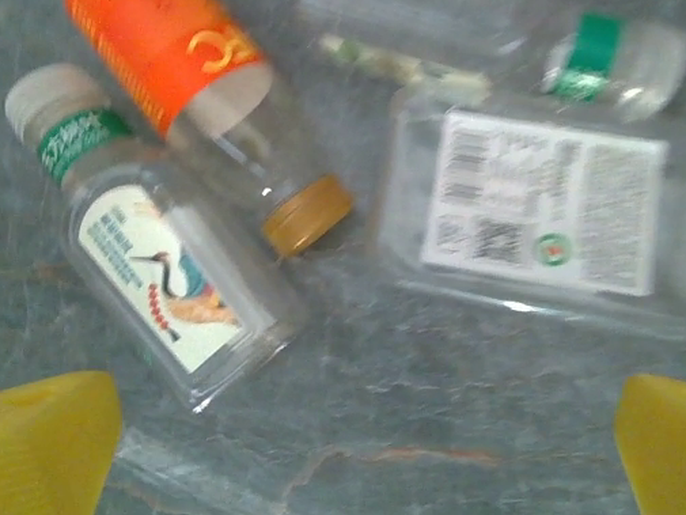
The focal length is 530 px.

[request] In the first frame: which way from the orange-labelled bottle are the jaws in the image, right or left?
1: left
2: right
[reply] 2: right
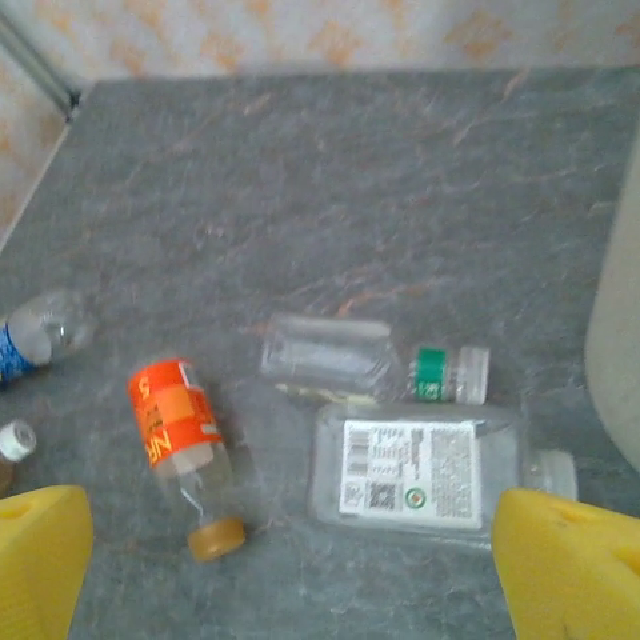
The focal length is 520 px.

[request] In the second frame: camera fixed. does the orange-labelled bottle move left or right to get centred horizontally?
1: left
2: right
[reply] 2: right
